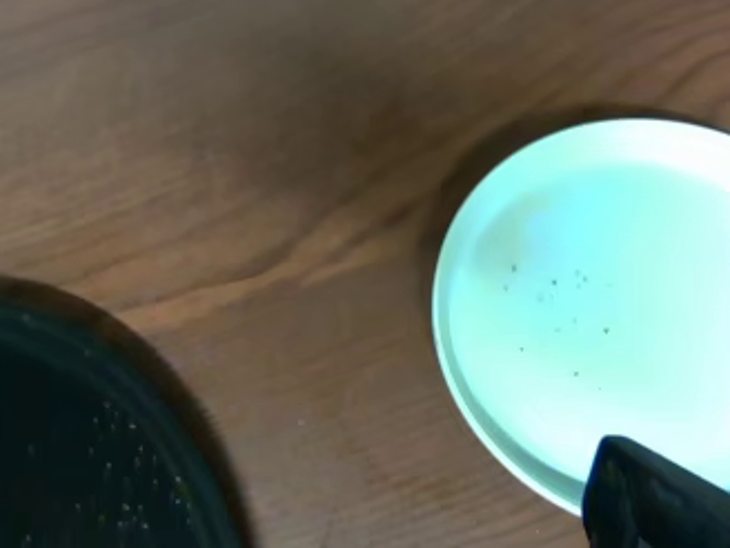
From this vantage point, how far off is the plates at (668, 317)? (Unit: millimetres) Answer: approx. 373 mm
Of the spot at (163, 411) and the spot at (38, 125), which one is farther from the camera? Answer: the spot at (38, 125)
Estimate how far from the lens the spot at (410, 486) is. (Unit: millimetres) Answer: approx. 357 mm
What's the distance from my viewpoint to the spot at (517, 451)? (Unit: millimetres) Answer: approx. 347 mm
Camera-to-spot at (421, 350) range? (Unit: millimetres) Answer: approx. 375 mm
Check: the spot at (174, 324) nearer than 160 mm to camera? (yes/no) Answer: no
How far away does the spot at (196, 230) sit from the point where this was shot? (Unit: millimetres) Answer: approx. 394 mm
